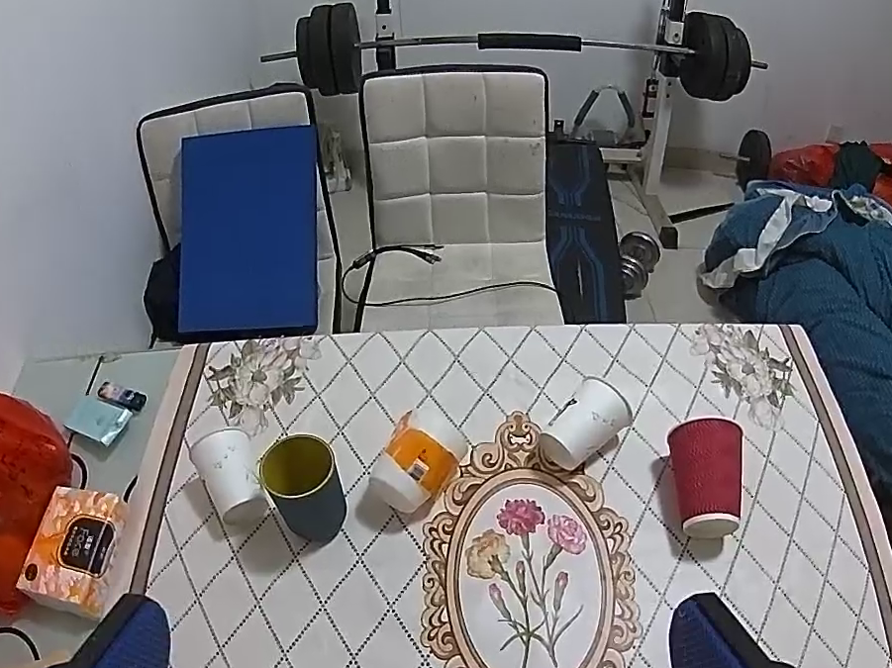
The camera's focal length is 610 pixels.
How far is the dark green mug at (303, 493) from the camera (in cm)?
61.6
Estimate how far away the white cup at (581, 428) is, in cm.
64.7
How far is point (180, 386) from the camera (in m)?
0.755
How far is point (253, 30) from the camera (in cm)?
178.9
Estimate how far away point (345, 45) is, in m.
1.605
